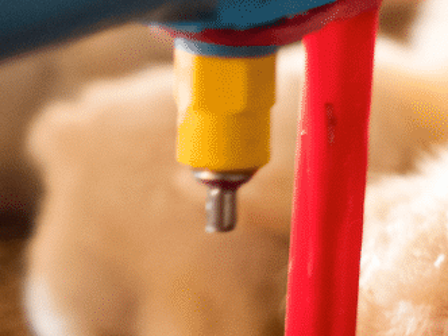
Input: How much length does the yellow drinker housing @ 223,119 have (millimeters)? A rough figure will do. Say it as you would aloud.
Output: twenty-eight millimetres
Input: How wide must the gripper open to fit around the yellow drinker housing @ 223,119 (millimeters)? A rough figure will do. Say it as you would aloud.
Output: fourteen millimetres
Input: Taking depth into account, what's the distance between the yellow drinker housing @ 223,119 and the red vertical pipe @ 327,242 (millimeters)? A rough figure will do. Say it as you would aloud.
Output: thirty-five millimetres
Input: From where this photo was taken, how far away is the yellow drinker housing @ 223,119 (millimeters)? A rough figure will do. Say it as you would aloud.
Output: three hundred forty-six millimetres
